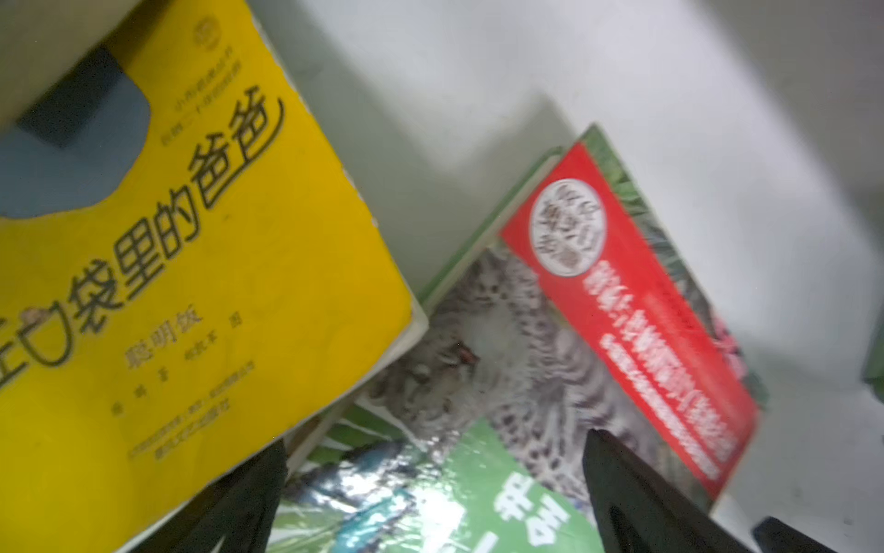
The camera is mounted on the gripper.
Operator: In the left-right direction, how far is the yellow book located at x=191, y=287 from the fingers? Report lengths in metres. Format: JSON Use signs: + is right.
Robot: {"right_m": -0.069}
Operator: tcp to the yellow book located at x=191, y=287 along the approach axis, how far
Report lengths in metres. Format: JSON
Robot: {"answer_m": 0.014}
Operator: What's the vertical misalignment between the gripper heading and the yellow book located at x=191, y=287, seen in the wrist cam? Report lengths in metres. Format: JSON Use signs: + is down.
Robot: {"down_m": -0.045}
